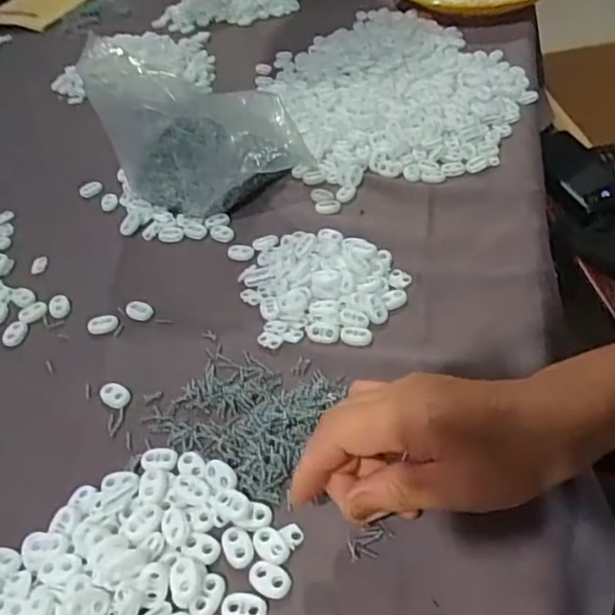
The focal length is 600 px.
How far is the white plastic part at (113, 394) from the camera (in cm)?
40.9
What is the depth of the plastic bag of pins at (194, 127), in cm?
50.2
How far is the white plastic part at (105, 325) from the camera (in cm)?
45.9
